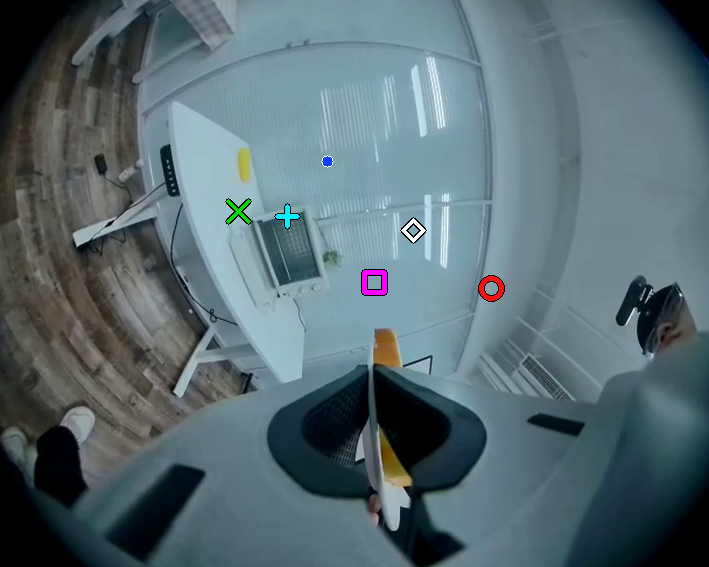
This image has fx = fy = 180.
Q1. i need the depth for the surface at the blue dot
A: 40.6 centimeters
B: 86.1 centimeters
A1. B

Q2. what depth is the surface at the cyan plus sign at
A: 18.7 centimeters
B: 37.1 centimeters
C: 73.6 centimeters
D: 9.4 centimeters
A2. C

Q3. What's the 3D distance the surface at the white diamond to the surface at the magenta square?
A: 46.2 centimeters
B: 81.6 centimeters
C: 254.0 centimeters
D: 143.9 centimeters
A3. A

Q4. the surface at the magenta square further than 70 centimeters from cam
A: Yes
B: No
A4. A

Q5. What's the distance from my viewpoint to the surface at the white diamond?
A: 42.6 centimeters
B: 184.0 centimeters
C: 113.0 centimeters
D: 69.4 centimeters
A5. C

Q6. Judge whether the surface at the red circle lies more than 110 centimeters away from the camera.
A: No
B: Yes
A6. B

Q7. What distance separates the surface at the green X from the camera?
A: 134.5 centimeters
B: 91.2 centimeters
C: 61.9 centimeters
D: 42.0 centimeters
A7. C

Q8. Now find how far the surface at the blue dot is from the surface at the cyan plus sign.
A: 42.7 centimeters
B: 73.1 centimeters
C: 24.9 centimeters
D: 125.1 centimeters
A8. A

